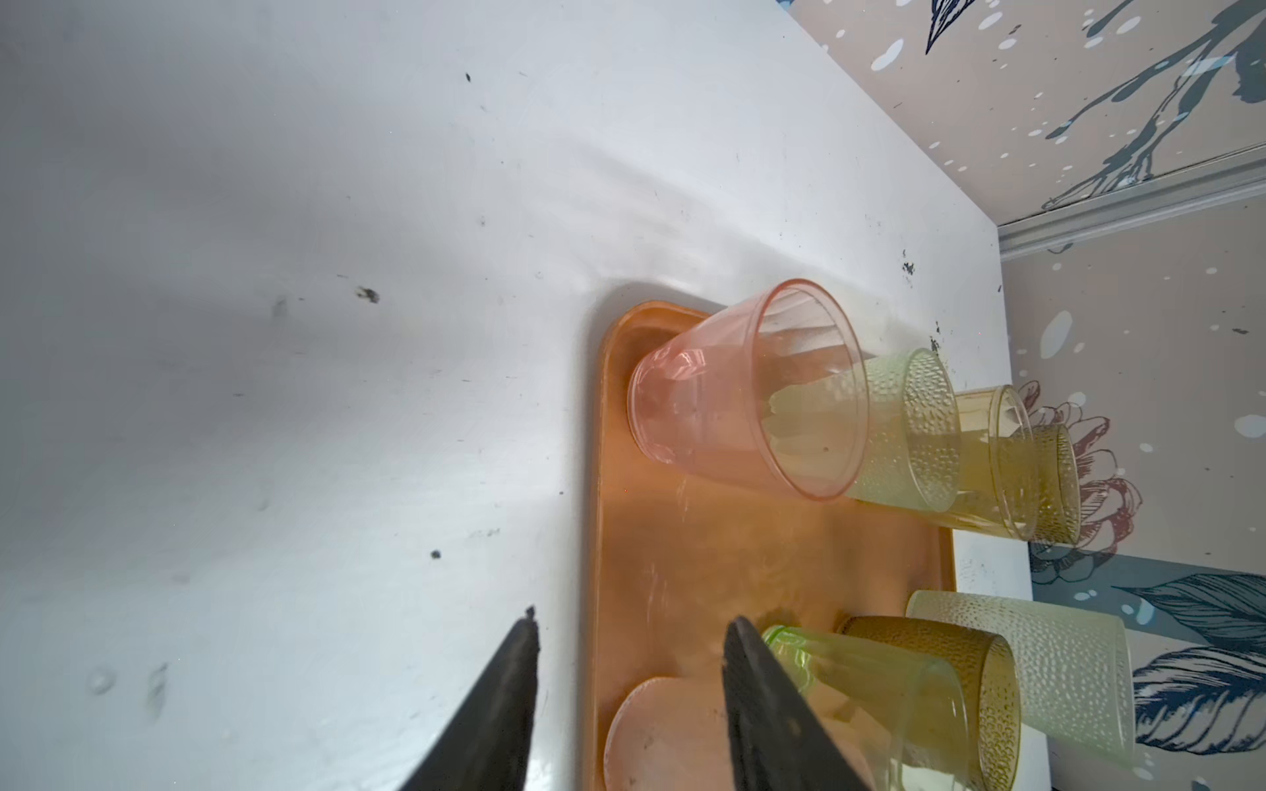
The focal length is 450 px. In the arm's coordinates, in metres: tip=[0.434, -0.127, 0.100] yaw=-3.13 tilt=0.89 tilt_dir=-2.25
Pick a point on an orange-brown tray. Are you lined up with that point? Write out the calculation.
Orange-brown tray: at (705, 553)
Spot straight below the gripper: (479, 571)
Offset right in the image ~ 0.116 m
Offset up in the image ~ -0.006 m (measured parallel to the ground, though from here the point appears above the landing spot)
Image right, in the arm's axes = (cos(yaw), sin(yaw)) = (cos(-3.13), sin(-3.13)) = (-1.000, -0.012)
Image up, in the arm's axes = (-sin(yaw), cos(yaw)) = (0.012, -1.000)
Move = offset right * image right + offset up * image up = 0.116 * (-1.000, -0.012) + (-0.006) * (0.012, -1.000) = (-0.116, 0.005) m
New position = tip + move = (0.434, -0.127) + (-0.116, 0.005) = (0.318, -0.122) m
Length of the move = sqrt((-0.116)**2 + 0.005**2) = 0.116 m
Lined up (within 0.02 m)? 0.116 >= 0.02, so no
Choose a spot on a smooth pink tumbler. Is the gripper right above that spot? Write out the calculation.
Smooth pink tumbler: at (705, 424)
Spot straight below the gripper: (479, 571)
Offset right in the image ~ 0.059 m
Offset up in the image ~ 0.048 m
Image right, in the arm's axes = (cos(yaw), sin(yaw)) = (cos(-3.13), sin(-3.13)) = (-1.000, -0.012)
Image up, in the arm's axes = (-sin(yaw), cos(yaw)) = (0.012, -1.000)
Move = offset right * image right + offset up * image up = 0.059 * (-1.000, -0.012) + 0.048 * (0.012, -1.000) = (-0.058, -0.049) m
New position = tip + move = (0.434, -0.127) + (-0.058, -0.049) = (0.376, -0.176) m
Length of the move = sqrt((-0.058)**2 + (-0.049)**2) = 0.076 m
Lined up (within 0.02 m)? 0.076 >= 0.02, so no
